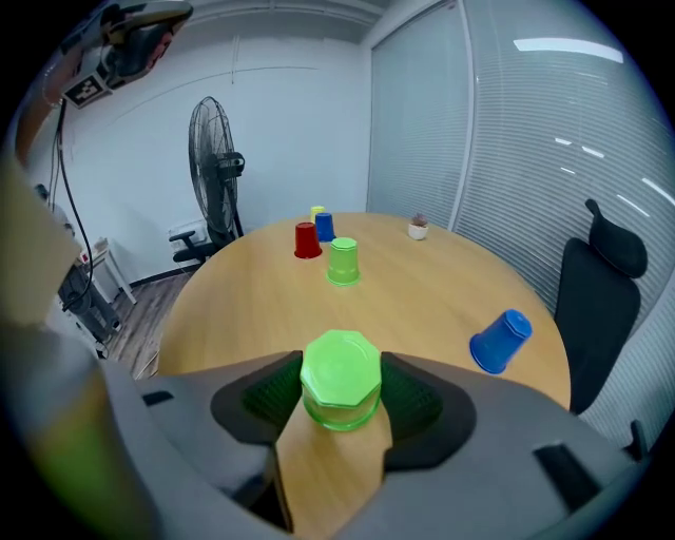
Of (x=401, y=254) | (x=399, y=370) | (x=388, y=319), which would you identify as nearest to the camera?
(x=399, y=370)

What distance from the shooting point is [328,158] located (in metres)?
1.460

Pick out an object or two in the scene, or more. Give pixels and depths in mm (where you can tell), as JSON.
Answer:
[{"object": "red cup", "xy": [305, 240], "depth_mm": 367}, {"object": "upside-down green cup", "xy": [342, 369], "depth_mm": 83}, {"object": "black floor fan", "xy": [215, 158], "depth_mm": 610}, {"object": "yellow cup", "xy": [315, 212]}]

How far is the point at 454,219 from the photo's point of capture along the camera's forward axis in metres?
0.805

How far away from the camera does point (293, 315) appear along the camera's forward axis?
24.2 cm

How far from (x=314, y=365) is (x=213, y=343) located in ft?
0.686

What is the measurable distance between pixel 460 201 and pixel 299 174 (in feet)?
5.013

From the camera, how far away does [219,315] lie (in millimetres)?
232

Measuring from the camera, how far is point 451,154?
676mm

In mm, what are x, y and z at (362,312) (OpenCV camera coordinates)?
(36, 62, 251)

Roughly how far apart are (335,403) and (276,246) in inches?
17.67

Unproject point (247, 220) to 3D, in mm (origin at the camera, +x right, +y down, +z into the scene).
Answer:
(-1112, -638, 1696)

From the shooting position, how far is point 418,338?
0.210 meters

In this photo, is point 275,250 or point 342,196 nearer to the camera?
point 275,250

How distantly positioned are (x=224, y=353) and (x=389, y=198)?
1.548m

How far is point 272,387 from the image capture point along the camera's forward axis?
64 millimetres

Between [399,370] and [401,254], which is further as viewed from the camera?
[401,254]

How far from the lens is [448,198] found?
80.2 cm
